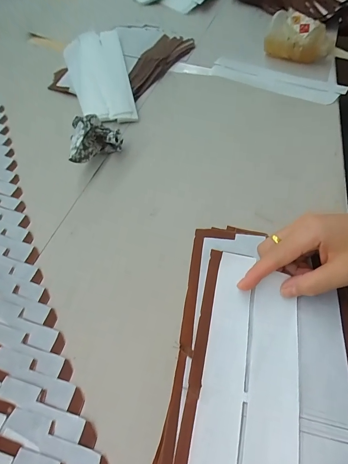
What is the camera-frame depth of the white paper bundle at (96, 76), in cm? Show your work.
Opposite edges: (87, 32), (110, 121)
Physical size across the view: about 15.2 cm
Size in the image = sqrt((110 - 87)^2 + (121 - 32)^2) = 92 px
Focal length: about 290 px
Distance from the camera = focal length * physical size / size in the image = 290 * 15.2 / 92 = 47.9 cm
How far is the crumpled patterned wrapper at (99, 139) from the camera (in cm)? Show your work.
Opposite edges: (70, 139), (123, 139)
Physical size across the view: about 6.7 cm
Size in the image = 123 - 70 = 53 px
Distance from the camera = focal length * physical size / size in the image = 290 * 6.7 / 53 = 36.7 cm
